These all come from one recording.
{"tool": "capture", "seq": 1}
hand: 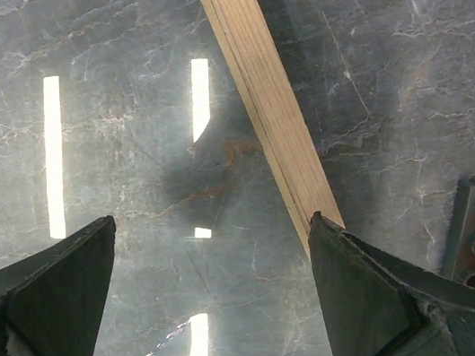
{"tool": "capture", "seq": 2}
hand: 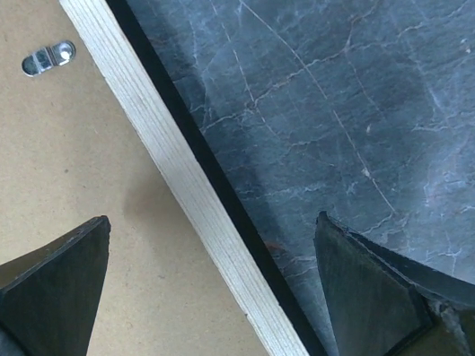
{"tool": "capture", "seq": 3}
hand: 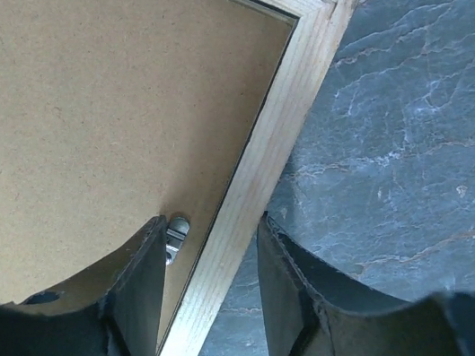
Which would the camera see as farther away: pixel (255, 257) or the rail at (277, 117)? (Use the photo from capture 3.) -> pixel (255, 257)
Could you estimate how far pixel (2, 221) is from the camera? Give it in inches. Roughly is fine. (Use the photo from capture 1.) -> around 7 inches
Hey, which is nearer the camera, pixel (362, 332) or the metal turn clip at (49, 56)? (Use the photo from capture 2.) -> pixel (362, 332)
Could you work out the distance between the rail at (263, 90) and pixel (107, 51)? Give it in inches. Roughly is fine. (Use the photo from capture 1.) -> around 3 inches
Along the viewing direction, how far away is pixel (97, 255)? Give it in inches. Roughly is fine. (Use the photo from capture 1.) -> around 5 inches
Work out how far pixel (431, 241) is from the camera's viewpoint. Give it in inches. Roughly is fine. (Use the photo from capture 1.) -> around 7 inches
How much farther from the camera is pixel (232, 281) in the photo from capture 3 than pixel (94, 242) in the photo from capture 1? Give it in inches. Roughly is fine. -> 2 inches
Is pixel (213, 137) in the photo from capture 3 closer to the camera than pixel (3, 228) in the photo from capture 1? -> yes
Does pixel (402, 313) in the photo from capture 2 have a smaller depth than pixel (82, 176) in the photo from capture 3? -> yes
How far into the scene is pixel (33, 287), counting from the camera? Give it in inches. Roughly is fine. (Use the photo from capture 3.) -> around 7 inches
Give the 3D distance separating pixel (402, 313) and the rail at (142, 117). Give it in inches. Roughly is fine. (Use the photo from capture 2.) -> around 4 inches
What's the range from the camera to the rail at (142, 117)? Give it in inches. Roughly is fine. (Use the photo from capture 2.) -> around 6 inches
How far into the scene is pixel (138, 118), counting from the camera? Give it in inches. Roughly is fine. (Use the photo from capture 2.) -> around 6 inches
